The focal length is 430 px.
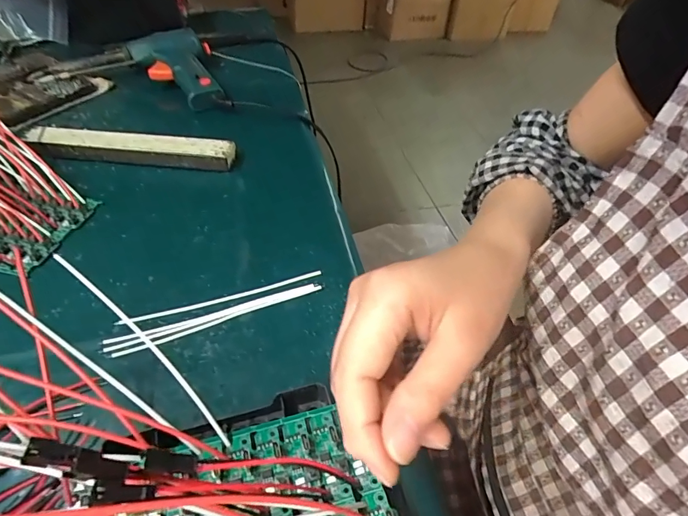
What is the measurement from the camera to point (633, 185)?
204 mm

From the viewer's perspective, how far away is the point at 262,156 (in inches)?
16.23

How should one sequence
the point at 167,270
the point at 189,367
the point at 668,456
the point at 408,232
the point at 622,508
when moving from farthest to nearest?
the point at 408,232
the point at 167,270
the point at 189,367
the point at 622,508
the point at 668,456

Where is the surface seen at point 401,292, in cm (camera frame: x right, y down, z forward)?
(2.5, 1.5, 18.7)

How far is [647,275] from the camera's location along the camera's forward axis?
18.3 cm

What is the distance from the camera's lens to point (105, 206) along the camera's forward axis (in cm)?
37.1

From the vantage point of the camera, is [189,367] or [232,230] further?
[232,230]

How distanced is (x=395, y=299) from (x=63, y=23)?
0.641 m

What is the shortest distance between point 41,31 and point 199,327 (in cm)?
51.3

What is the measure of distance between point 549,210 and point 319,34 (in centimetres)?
266.7

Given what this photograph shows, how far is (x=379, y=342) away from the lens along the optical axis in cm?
18.0

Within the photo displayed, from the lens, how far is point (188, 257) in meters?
0.331

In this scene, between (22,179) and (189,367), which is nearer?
(189,367)

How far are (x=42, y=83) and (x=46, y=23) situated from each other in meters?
0.117

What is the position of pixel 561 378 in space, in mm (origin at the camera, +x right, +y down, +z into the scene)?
(112, 62, 220)

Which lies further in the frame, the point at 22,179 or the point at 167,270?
the point at 22,179

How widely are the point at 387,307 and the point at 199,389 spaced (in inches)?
5.47

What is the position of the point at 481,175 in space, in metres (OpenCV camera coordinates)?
(0.112, -0.067, 0.346)

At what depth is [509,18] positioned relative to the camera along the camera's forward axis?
2.364m

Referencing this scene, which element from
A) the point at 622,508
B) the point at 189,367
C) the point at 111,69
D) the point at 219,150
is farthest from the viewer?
the point at 111,69

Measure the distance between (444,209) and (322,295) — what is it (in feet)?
4.006

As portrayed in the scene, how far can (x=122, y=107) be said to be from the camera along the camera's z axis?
18.99 inches

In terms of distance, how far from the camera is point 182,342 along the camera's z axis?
0.918 feet
